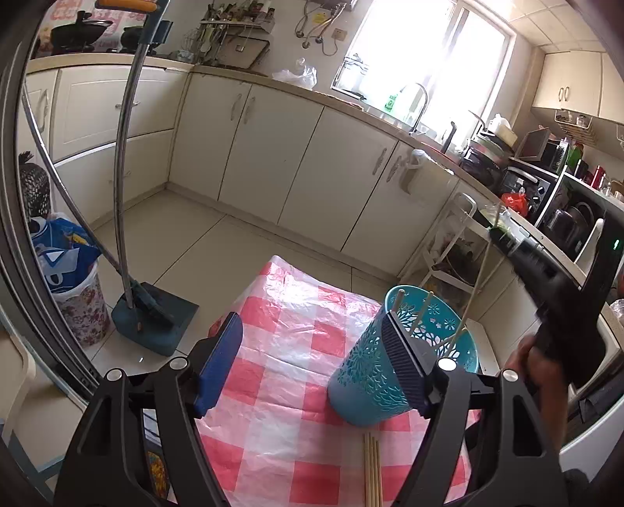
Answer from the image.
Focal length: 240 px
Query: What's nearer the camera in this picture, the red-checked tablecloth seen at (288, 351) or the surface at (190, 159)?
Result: red-checked tablecloth seen at (288, 351)
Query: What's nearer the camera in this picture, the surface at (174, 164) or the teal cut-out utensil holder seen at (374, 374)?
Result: teal cut-out utensil holder seen at (374, 374)
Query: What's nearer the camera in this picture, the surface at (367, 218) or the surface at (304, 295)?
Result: surface at (304, 295)
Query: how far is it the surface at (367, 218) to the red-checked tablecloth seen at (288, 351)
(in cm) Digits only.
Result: 98.9
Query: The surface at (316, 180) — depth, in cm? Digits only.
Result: 113.0
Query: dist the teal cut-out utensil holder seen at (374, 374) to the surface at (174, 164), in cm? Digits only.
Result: 143.9
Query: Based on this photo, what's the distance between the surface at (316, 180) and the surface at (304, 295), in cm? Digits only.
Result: 84.0
